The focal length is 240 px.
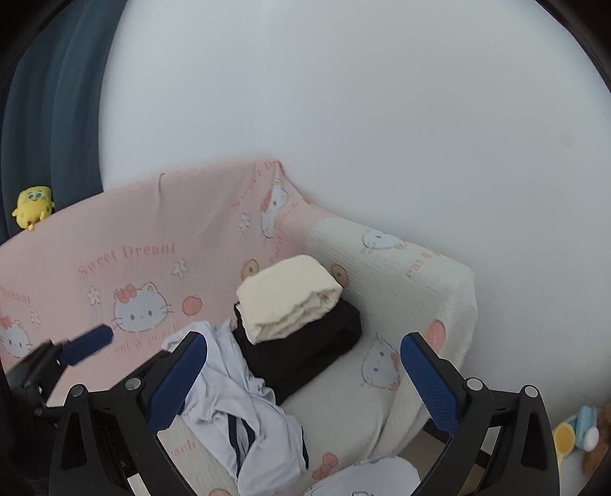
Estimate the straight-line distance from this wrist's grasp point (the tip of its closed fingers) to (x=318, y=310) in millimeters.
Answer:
313

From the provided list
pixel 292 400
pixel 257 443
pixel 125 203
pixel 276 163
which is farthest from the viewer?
pixel 276 163

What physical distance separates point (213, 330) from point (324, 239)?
34.2 cm

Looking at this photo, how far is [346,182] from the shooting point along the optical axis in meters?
0.580

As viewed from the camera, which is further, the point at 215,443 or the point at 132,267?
the point at 132,267

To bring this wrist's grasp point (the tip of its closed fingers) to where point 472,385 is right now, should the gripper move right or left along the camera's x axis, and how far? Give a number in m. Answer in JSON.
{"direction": "right", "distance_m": 0.057}

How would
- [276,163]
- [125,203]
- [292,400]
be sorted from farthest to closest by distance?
[276,163]
[125,203]
[292,400]

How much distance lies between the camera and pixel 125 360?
452 mm

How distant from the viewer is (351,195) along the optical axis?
58.1cm

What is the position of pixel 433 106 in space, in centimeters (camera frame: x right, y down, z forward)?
(24.8, -29.4, 32.9)

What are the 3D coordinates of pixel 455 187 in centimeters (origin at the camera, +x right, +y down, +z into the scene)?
(28.7, -13.7, 36.3)

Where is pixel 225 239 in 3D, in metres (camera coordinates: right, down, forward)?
(-0.251, -0.065, 0.723)

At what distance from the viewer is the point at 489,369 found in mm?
367

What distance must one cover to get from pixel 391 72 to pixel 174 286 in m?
0.813

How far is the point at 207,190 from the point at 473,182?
2.326 feet

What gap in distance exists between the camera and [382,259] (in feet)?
1.383

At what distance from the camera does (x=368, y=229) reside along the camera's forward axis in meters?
0.513

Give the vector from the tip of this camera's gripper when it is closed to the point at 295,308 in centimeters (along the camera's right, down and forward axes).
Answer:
(-1.6, 4.9, 28.0)

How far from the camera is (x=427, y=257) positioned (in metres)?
0.376

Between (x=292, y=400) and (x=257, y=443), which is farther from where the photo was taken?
(x=292, y=400)

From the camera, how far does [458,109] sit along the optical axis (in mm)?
292

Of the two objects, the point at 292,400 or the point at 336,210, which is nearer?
the point at 292,400

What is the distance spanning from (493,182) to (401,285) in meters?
0.257

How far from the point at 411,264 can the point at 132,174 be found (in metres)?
0.826

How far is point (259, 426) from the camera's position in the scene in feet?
0.976

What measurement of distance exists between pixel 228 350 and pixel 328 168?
523 mm

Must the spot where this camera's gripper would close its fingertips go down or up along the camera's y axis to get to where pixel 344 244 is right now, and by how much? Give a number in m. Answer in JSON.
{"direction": "up", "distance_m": 0.068}
